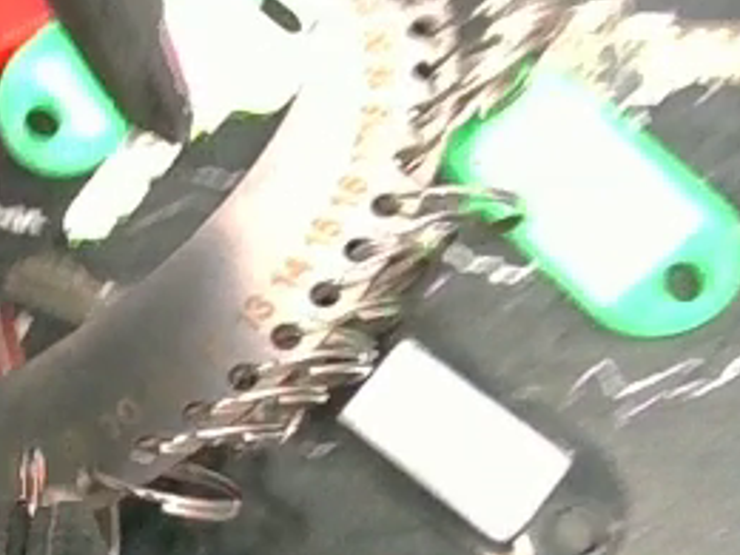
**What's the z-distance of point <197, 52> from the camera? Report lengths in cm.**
20.1

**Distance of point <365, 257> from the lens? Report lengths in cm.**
17.6

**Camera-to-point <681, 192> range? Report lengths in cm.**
18.6

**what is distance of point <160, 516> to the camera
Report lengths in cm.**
18.3

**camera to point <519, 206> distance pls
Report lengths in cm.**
18.7

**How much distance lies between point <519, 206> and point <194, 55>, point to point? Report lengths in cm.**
5.7

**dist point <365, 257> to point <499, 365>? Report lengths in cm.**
2.7

